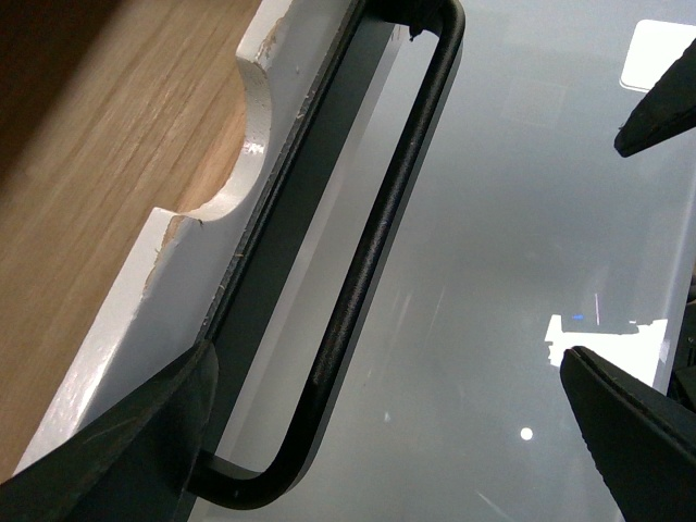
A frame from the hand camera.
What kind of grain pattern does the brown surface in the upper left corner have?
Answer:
wood
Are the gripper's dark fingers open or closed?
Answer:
they are open
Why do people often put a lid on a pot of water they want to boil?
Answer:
The lid traps heat, so the water boils faster.
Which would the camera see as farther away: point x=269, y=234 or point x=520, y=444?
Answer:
point x=520, y=444
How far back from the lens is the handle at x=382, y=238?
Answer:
4.6 inches
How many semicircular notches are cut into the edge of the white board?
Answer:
just one
